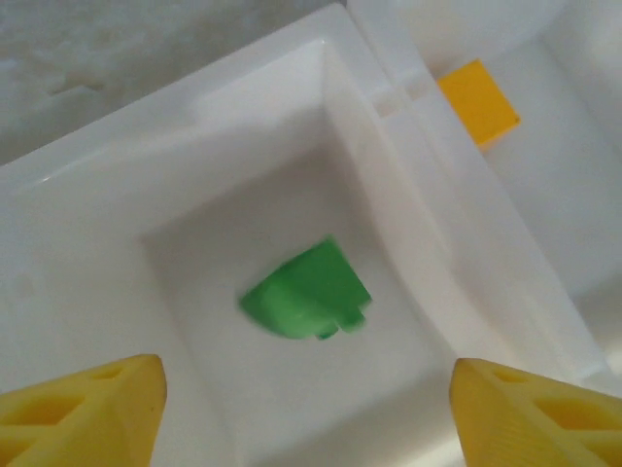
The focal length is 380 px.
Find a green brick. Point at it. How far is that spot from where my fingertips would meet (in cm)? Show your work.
Where the fingertips would meet: at (307, 376), depth ≈ 9.4 cm
Green brick: at (306, 294), depth ≈ 14.7 cm
Forward = object depth − fingertip depth = 14.7 − 9.4 = 5.3 cm
Right of the fingertips ≈ 0.0 cm
Down from the fingertips ≈ -1.2 cm
Distance = √(forward² + right² + down²) = √(5.3² + 0.0² + (-1.2)²) = 5.4 cm
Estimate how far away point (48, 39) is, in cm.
20.2
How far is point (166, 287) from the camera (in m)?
0.175
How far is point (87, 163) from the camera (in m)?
0.109
